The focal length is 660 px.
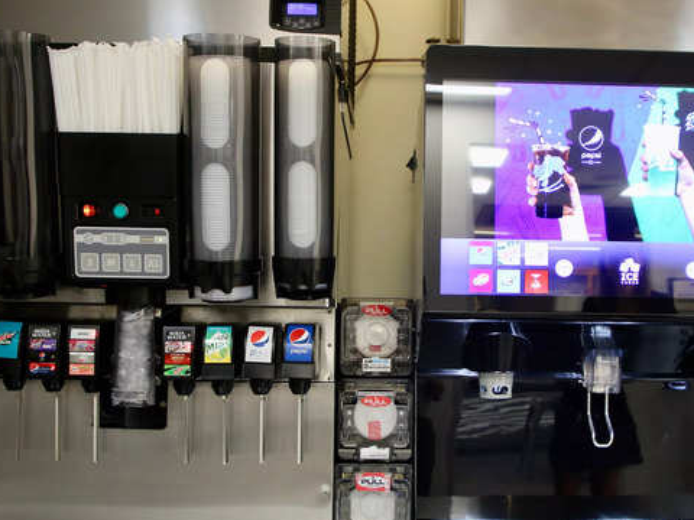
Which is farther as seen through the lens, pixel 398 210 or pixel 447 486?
pixel 398 210

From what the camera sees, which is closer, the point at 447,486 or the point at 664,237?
the point at 664,237

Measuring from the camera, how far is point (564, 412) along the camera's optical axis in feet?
5.00

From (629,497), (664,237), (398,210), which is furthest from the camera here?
(398,210)

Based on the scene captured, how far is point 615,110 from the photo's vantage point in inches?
51.7

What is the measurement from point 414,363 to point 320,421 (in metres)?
0.25

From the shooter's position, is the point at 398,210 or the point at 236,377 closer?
the point at 236,377

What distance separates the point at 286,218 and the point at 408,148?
0.74 m

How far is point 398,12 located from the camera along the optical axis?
2.00 meters

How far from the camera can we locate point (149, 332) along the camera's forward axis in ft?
4.62

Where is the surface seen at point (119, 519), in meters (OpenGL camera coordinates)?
(-0.50, -0.57, -1.44)

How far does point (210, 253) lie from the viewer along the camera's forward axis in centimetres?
131

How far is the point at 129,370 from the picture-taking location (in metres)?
1.40

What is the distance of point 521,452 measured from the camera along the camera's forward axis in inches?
59.9

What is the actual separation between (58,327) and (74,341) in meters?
0.05

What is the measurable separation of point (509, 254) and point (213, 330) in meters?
0.63

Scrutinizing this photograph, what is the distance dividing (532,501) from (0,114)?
143 centimetres

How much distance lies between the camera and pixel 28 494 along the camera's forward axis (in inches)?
57.1

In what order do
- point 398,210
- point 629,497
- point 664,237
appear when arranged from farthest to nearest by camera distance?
point 398,210 > point 629,497 > point 664,237

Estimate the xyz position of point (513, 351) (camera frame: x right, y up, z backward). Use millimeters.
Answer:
(371, -204, -1439)

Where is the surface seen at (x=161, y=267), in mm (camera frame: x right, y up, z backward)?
(-366, -17, -1332)

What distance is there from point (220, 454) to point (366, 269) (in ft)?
2.33

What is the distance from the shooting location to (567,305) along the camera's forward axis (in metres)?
1.26
